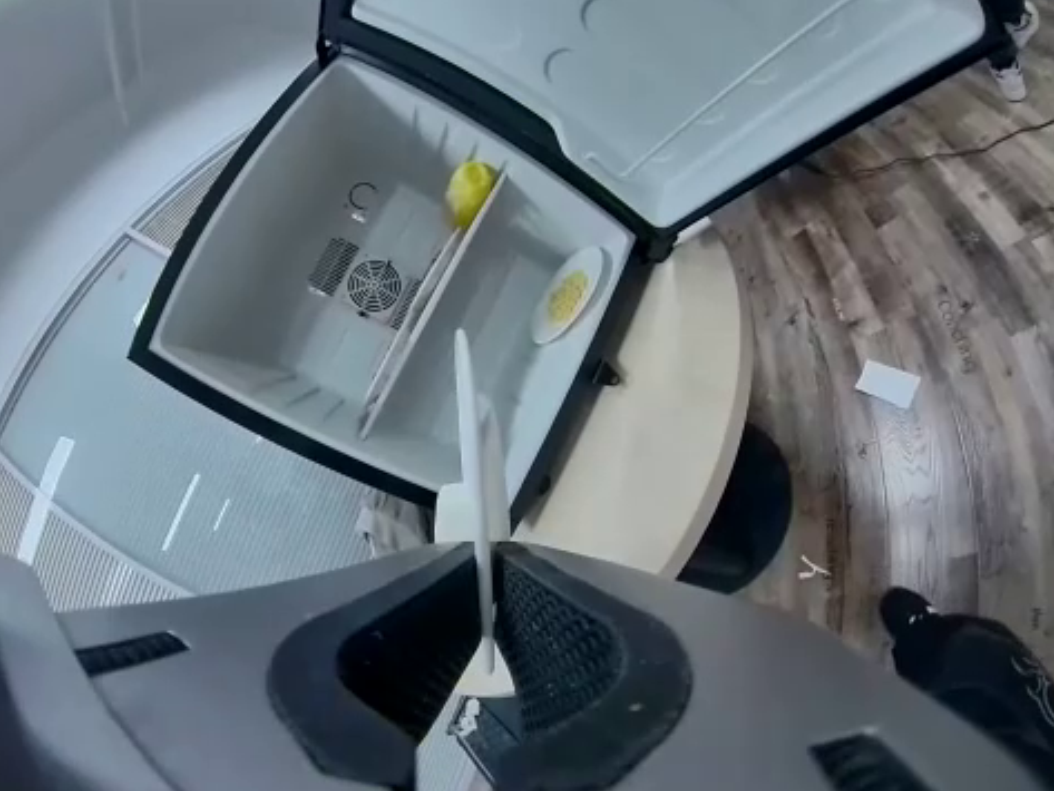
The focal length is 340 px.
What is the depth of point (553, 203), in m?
0.393
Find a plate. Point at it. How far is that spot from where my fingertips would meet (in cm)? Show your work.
Where the fingertips would meet: at (468, 537), depth ~ 10.7 cm
Plate: at (571, 284), depth ~ 44.8 cm
Ahead = object depth - fingertip depth = 44.8 - 10.7 = 34.1 cm
Right of the fingertips ~ 12.0 cm
Down from the fingertips ~ -18.5 cm
Total distance = sqrt(ahead**2 + right**2 + down**2) = sqrt(34.1**2 + 12.0**2 + (-18.5)**2) = 40.6 cm
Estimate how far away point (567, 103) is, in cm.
26.1
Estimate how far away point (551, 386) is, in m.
0.399
